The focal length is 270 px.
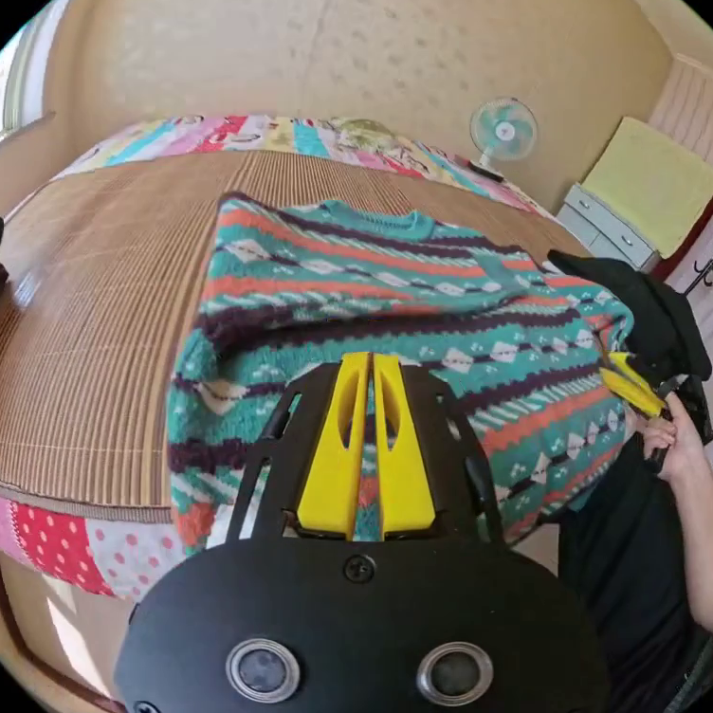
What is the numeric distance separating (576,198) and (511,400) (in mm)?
2676

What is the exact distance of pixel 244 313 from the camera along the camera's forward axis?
0.810 ft

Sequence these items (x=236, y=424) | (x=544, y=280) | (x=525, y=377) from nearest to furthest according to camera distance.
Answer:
(x=236, y=424), (x=525, y=377), (x=544, y=280)

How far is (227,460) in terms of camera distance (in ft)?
0.624

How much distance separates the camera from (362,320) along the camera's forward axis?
0.314 metres

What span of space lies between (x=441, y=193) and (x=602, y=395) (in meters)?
0.857

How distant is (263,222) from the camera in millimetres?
324

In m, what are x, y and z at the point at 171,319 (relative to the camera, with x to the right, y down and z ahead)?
(-0.217, -0.043, 0.271)

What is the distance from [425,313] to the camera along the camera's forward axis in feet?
1.146

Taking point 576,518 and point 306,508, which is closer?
point 306,508

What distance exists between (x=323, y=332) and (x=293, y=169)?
66.9 centimetres

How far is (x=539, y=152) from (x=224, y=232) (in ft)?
8.053

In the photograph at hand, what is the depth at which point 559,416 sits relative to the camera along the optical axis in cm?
28.6

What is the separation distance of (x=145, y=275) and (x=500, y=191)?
5.379 feet

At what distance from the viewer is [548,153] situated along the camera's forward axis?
1.440 m

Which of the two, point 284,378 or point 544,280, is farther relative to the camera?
point 544,280

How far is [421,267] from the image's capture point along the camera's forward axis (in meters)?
0.425

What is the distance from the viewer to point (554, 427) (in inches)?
10.84

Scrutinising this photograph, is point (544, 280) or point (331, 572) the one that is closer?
point (331, 572)

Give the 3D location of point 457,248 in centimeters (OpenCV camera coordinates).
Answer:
(20.8, -22.6, 50.9)

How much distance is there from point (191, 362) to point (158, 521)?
0.444 ft

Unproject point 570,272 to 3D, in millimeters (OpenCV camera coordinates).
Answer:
(624, -252, 611)

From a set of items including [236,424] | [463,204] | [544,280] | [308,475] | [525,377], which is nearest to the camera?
[308,475]
